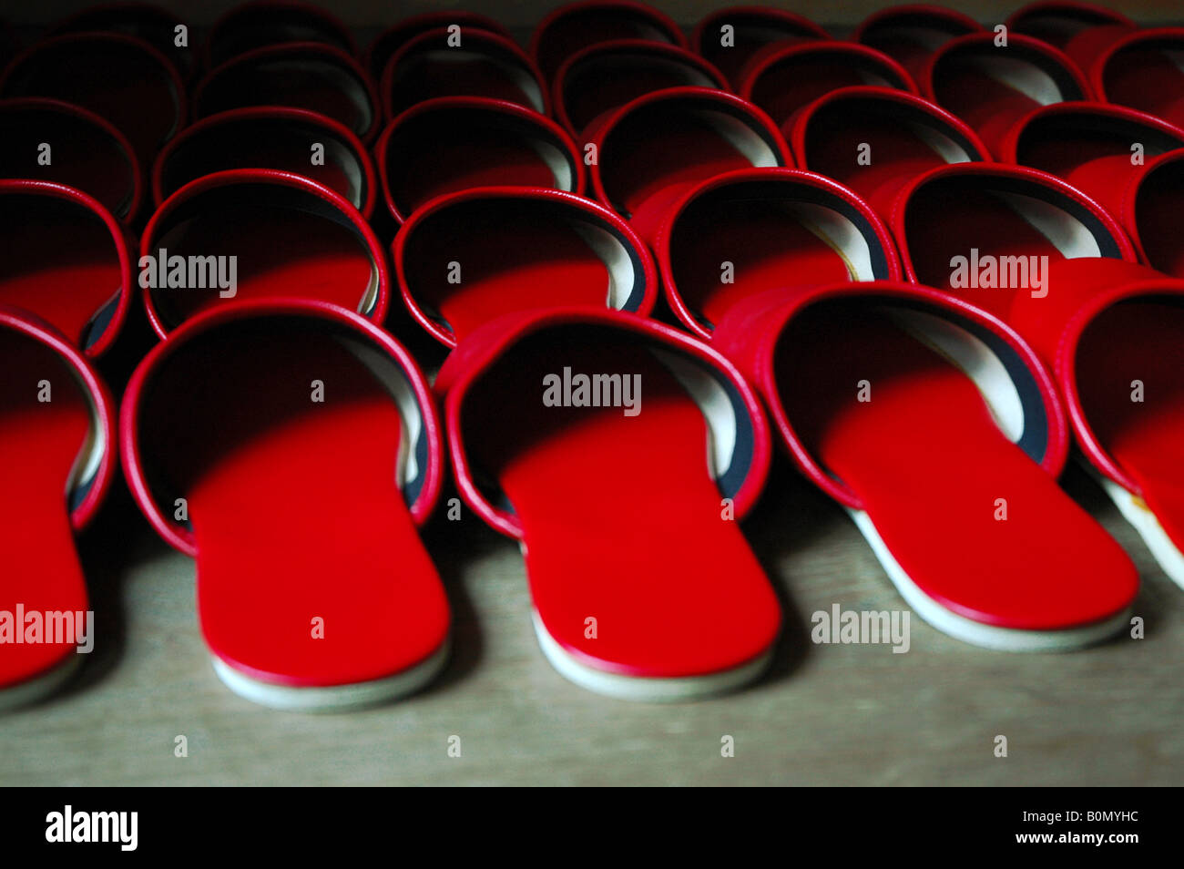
(1) Give me the range from the camera to the red slipper at pixel (936, 456). A rough figure will do.
Solution: about 0.41 m
(2) Quick one: depth of point (325, 476)? A rough figure will do.
Solution: about 0.39 m
(3) camera to point (819, 407) longer than camera to point (337, 148)?
Solution: no
(4) Camera distance of point (229, 221)? A rough figure will do.
Solution: about 0.48 m
